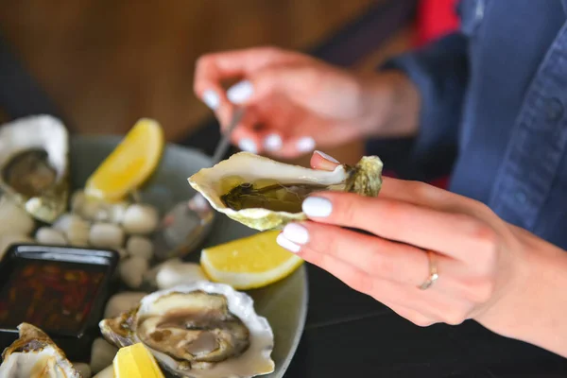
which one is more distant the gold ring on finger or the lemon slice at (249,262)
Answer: The lemon slice
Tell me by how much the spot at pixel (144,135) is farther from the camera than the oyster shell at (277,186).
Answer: Approx. 126 millimetres
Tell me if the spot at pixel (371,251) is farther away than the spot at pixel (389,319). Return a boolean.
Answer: False
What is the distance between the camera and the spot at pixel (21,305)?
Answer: Approx. 473 millimetres
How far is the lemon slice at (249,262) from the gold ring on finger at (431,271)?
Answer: Approx. 133 millimetres
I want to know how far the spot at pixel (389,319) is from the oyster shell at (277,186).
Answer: Approx. 118 millimetres
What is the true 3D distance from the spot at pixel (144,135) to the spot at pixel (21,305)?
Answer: Approx. 143 millimetres
